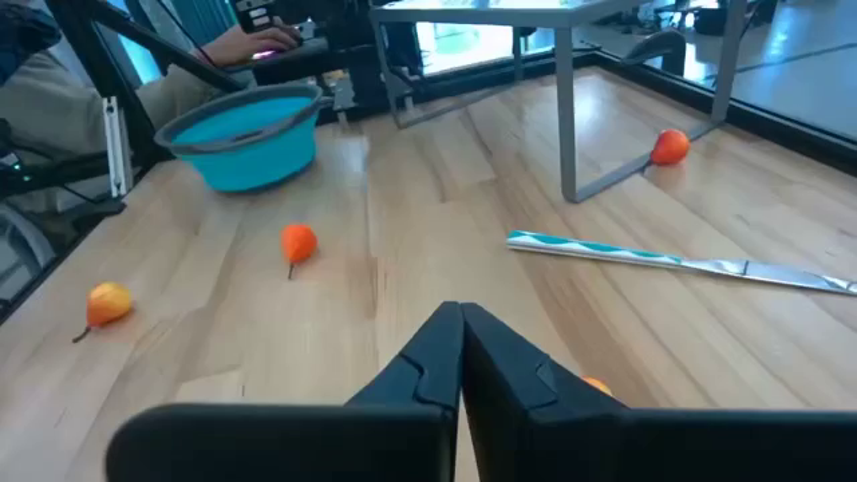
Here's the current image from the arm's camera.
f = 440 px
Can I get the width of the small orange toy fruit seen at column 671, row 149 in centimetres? 2.9 centimeters
